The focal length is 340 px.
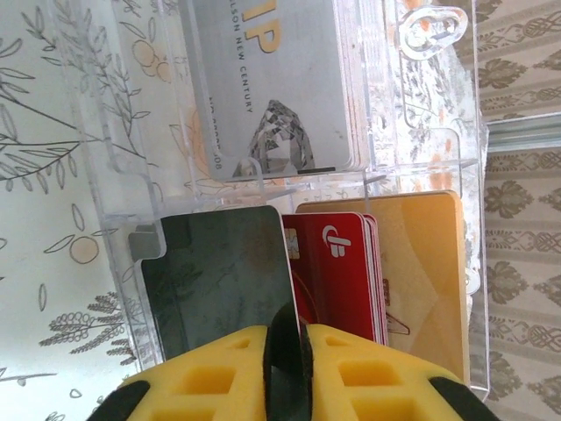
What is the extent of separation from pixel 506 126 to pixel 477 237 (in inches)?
8.65

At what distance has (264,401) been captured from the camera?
0.217ft

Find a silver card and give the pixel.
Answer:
(280, 89)

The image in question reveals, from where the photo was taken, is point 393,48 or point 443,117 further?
point 443,117

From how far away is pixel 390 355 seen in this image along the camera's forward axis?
71mm

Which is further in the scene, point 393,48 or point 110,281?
point 393,48

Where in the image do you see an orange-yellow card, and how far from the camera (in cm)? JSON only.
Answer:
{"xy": [421, 263], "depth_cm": 11.9}

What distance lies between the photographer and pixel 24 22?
104 mm

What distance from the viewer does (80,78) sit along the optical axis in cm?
11.5

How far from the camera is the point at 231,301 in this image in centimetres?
9.8

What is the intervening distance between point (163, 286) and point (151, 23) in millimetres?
101

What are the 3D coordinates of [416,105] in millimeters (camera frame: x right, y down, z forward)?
(130, -101, 331)

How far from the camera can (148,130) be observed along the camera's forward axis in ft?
0.44

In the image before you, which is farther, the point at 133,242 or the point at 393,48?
the point at 393,48

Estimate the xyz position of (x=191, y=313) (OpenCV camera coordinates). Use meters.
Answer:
(-0.029, 0.033, 0.108)

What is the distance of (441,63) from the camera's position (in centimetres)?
38.2

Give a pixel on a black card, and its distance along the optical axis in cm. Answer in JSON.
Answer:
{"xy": [218, 272], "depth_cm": 9.9}

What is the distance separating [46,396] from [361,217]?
11.7 cm

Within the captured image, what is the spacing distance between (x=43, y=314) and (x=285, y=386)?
0.264 ft

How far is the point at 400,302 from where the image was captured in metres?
0.12
